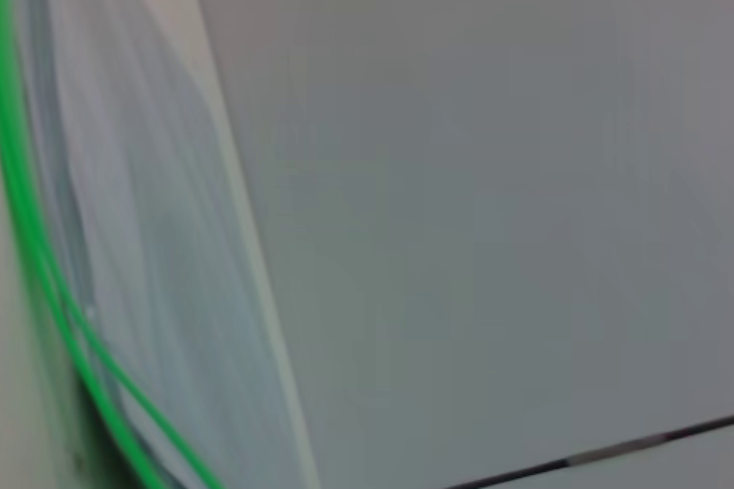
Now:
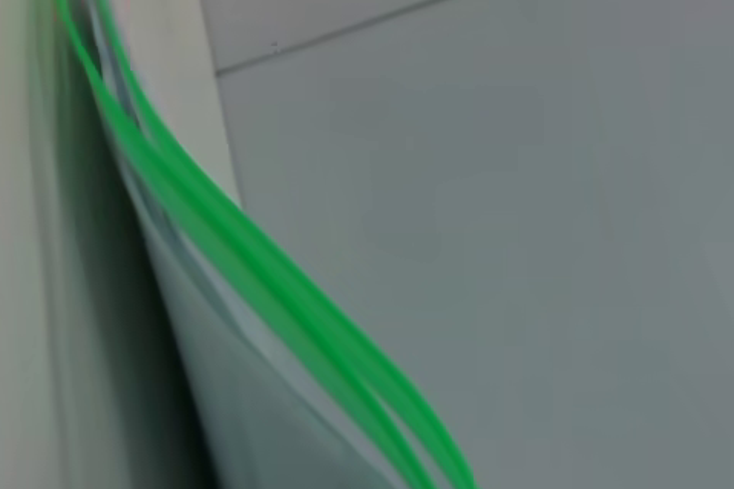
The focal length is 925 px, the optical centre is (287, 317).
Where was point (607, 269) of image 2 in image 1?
[570, 61]
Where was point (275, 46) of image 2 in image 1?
out of view
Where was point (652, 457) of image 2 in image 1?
[607, 237]
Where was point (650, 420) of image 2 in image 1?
[606, 204]
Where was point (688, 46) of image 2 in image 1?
out of view
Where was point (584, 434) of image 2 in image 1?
[544, 220]
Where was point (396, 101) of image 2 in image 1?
out of view
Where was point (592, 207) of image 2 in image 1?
[556, 1]
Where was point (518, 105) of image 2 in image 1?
out of view
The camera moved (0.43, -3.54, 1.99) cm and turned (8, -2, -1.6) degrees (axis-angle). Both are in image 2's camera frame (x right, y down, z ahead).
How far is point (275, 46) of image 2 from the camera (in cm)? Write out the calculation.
Match in image 1: out of view, so can't triangulate
Depth by eye: about 56.3 cm
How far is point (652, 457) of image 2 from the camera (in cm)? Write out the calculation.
Match in image 1: (607, 237)
Lens distortion: small
Without the rotation = (607, 237) rotated by (-8, 2, 1.6) degrees = (643, 376)
Disparity in y = 376 - 457 = -81 px
Pixels from centre = 376 - 317 = 59 px
Depth = (focal length * move down - pixels from centre * move ahead) / disparity = (925 * (-3.54) - 59 * 1.99) / (-81) = (-3274.5 - 117.41) / (-81) = -3391.91 / (-81) = 41.9 cm
